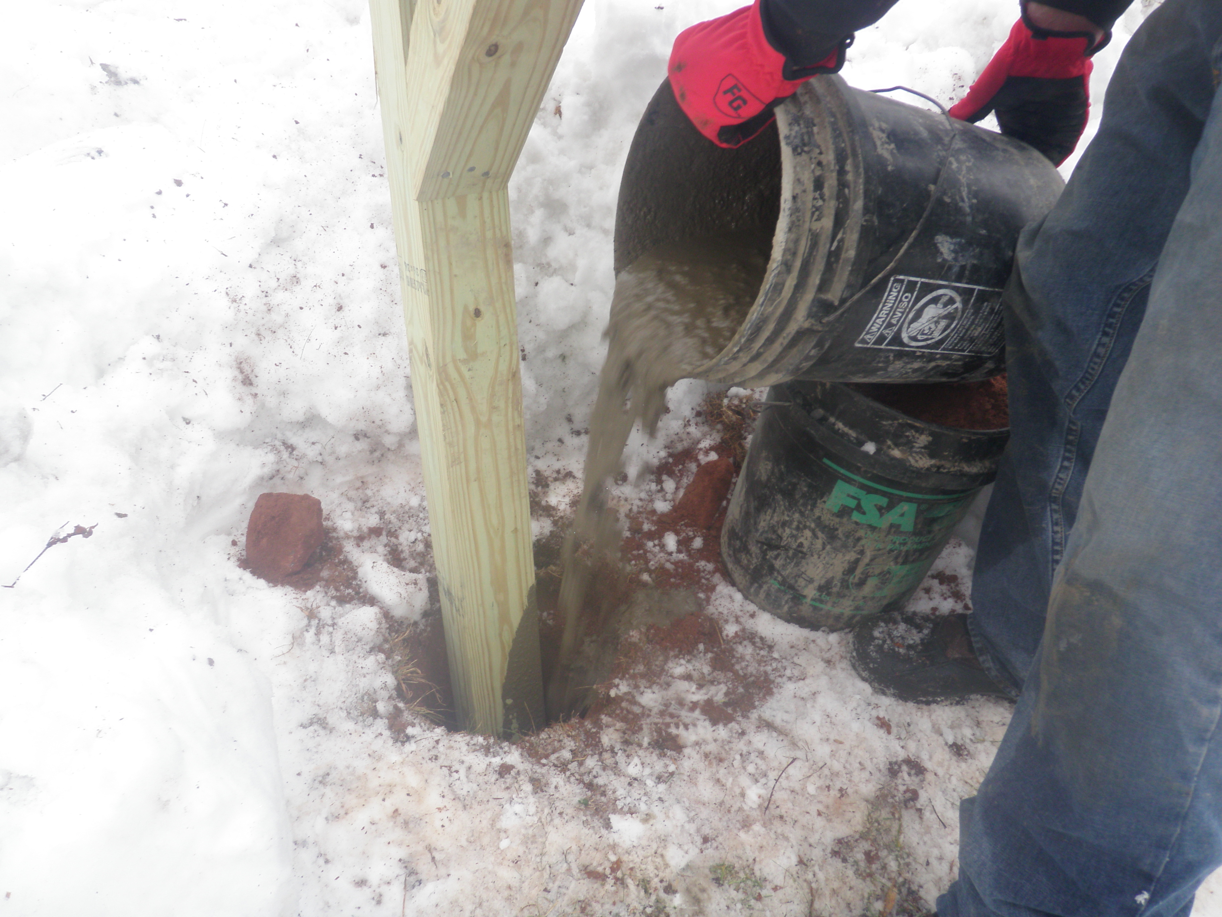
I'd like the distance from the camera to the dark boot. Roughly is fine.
Around 83 cm.
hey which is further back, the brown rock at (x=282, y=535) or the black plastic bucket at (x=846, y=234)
The brown rock is the farther one.
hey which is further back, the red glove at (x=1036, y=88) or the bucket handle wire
I'd go with the red glove.
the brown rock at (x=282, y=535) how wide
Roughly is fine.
8 cm
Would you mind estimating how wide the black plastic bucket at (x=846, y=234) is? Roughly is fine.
About 32 cm, judging by the image.
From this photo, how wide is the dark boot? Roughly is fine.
Maybe 10 cm.
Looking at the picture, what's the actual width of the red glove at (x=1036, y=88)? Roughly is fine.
12 cm, roughly.
